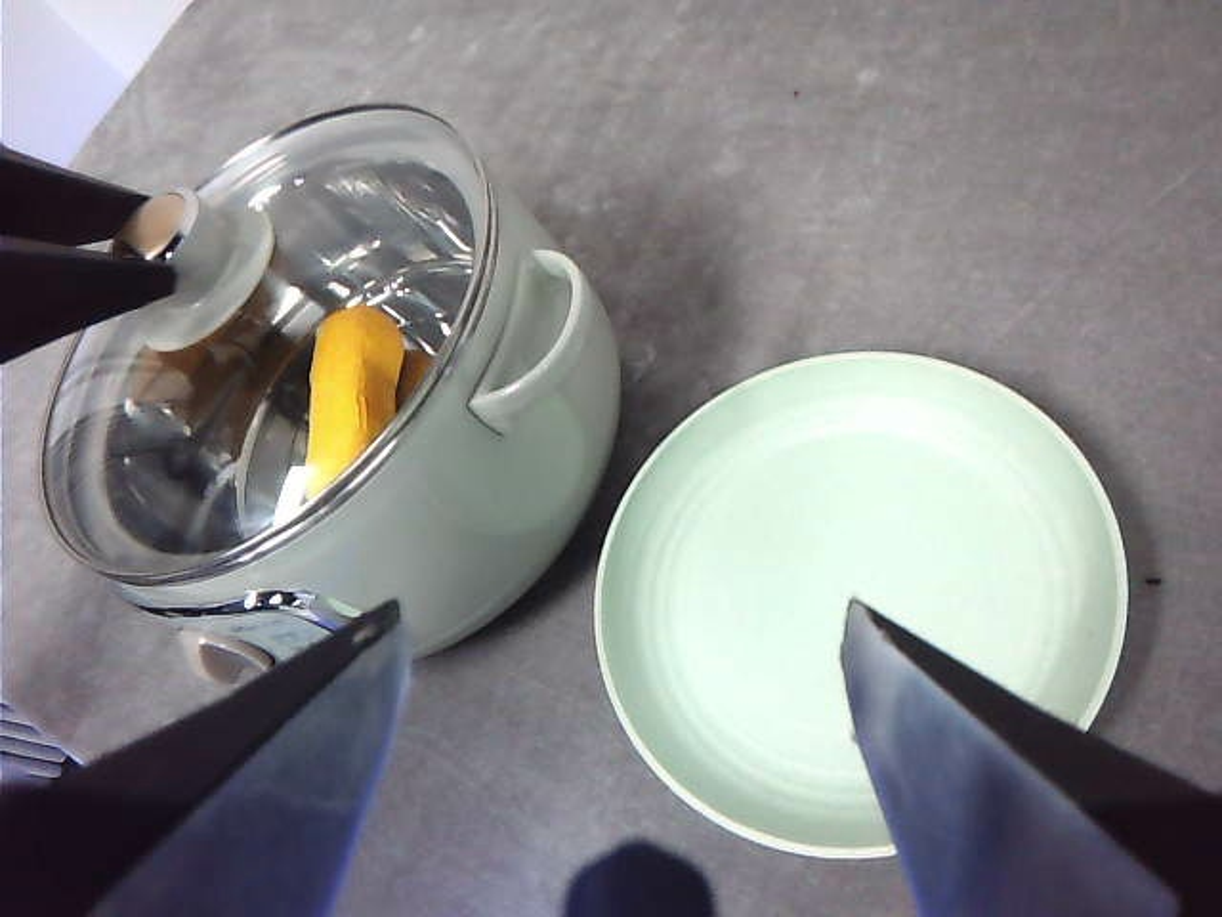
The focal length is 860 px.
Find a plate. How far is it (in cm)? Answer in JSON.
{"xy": [898, 482], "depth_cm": 35.7}
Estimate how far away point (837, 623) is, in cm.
34.3
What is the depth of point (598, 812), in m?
0.355
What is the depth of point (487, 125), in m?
0.605
